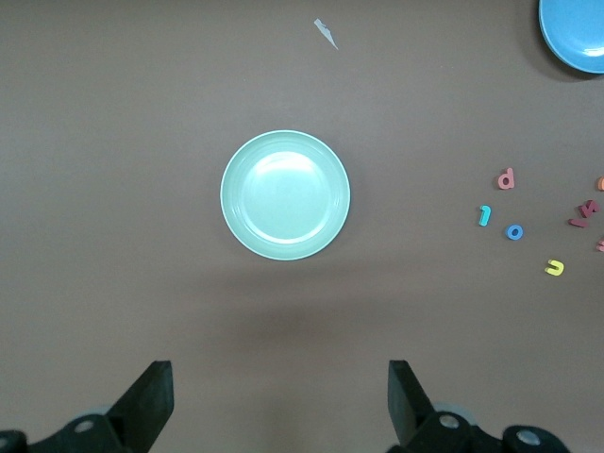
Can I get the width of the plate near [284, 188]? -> 19.6 centimeters.
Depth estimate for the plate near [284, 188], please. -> 57.5 centimeters.
